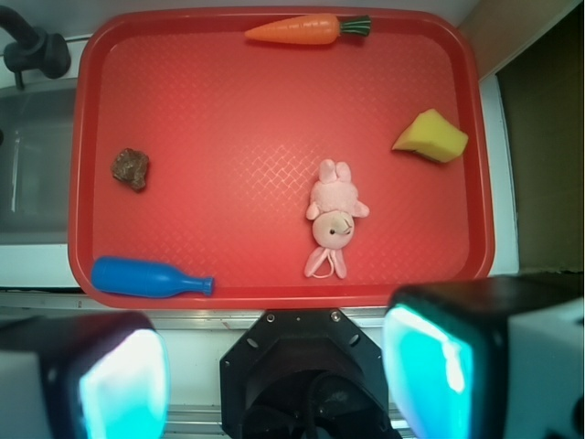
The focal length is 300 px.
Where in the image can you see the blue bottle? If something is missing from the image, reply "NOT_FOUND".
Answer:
(151, 278)
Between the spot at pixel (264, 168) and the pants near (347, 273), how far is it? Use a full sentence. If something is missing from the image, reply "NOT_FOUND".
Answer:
NOT_FOUND
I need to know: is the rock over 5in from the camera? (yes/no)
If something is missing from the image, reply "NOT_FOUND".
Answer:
yes
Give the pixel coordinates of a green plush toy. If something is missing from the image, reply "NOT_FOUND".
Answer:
NOT_FOUND
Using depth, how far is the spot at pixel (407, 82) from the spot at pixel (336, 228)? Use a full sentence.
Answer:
The spot at pixel (336, 228) lies at a distance from the spot at pixel (407, 82) of about 7.0in.
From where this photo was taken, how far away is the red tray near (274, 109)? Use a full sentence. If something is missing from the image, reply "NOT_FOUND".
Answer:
The distance between the camera and the red tray near (274, 109) comes out to 12.1in.
